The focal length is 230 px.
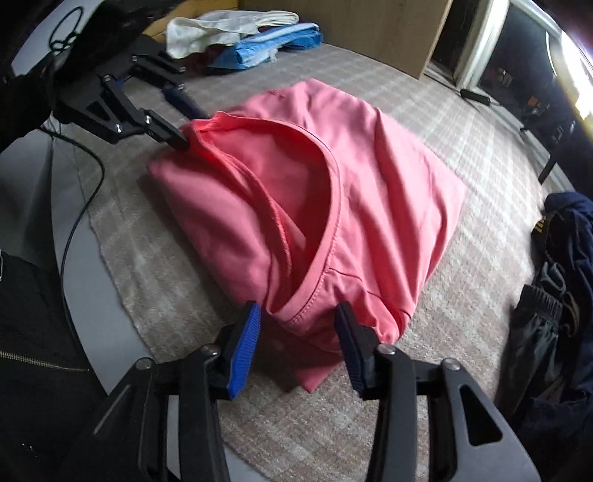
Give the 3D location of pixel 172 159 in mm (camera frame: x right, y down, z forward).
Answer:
(-122, -89, 190)

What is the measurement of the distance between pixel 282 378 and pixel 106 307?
198 millimetres

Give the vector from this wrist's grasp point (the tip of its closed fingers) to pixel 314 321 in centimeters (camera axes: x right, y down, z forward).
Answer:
(1.0, 0.6, 0.2)

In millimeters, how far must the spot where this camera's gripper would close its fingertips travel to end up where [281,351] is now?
51

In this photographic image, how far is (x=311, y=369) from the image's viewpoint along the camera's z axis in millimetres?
148

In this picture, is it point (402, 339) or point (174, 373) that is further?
point (402, 339)

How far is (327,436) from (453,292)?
0.177 m

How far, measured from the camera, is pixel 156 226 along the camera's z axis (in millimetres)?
210

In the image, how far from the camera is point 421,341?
0.168 metres

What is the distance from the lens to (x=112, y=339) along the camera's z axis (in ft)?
0.539

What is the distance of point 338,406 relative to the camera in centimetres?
14.9

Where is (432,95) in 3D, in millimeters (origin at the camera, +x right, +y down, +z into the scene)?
(296, -338, 347)

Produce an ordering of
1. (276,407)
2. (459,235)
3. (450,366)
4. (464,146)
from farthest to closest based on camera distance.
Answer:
(464,146) > (459,235) > (276,407) > (450,366)

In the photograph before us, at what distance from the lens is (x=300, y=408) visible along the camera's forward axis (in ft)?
0.491

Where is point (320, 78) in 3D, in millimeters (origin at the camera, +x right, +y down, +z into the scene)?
(46, -328, 344)

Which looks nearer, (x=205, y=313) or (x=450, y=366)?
(x=450, y=366)

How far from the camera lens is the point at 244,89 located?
0.328m

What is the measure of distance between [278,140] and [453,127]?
0.345 m

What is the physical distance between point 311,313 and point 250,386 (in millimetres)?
89

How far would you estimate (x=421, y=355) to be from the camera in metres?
0.163

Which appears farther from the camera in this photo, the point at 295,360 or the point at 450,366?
the point at 295,360

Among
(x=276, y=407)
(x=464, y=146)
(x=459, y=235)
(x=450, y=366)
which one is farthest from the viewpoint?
(x=464, y=146)

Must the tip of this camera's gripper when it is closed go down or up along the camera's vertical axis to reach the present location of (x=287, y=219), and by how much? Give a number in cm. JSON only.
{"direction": "up", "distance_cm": 5.8}

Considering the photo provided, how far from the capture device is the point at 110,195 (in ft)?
0.757

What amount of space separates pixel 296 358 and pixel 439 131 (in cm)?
38.9

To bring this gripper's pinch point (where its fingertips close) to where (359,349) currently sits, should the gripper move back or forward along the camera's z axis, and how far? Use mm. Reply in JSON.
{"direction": "back", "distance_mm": 48}

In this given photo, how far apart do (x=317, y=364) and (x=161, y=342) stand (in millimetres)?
136
